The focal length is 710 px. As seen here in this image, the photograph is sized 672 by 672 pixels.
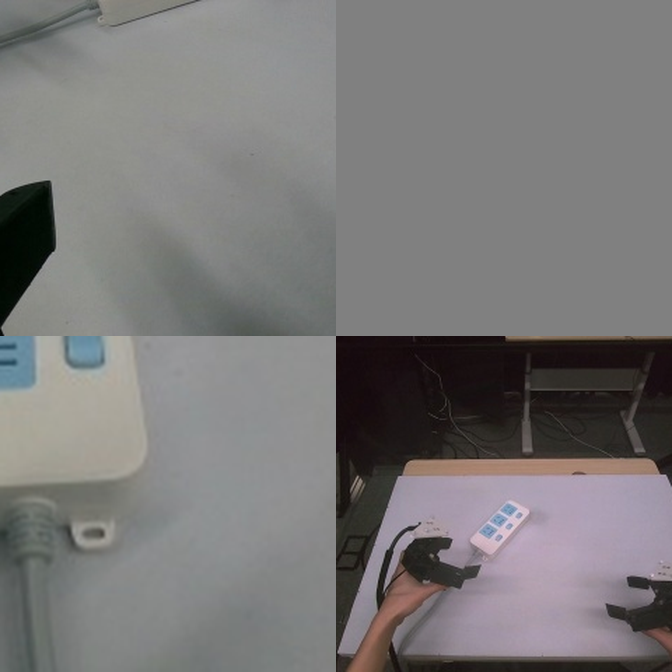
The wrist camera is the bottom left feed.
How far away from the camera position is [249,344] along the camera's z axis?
0.272 m

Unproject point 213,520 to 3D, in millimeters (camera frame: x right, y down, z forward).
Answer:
(15, 5, 230)

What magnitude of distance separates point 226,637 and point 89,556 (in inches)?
1.90

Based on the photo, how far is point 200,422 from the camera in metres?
0.250

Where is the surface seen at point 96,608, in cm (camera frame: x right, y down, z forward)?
(-2.1, 3.0, 21.1)

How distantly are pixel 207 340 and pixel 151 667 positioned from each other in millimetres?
129

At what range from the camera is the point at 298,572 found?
22.4cm

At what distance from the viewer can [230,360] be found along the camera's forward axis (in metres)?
0.266

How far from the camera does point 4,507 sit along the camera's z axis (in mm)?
205

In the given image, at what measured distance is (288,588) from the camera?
0.725ft

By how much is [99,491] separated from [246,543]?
53 millimetres

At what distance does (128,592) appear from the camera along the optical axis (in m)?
0.214

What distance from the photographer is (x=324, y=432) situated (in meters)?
0.254

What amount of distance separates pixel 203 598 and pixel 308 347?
11.6 centimetres

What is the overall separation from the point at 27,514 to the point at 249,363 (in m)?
0.112

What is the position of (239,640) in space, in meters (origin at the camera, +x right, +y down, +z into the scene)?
(0.021, 0.040, 0.211)

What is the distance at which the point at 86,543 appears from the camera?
0.216 m
